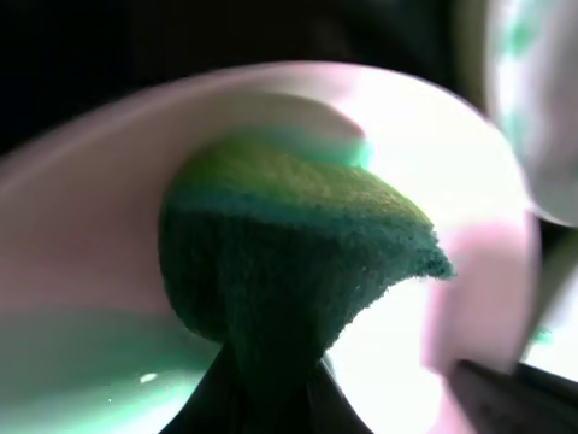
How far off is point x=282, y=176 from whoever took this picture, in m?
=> 0.095 metres
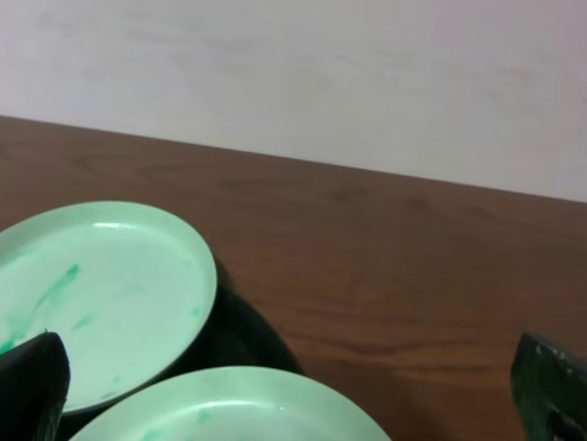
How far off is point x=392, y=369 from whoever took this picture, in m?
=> 0.315 metres
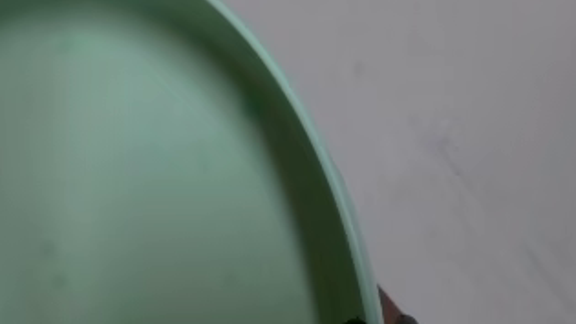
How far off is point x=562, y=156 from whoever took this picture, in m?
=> 0.456 metres
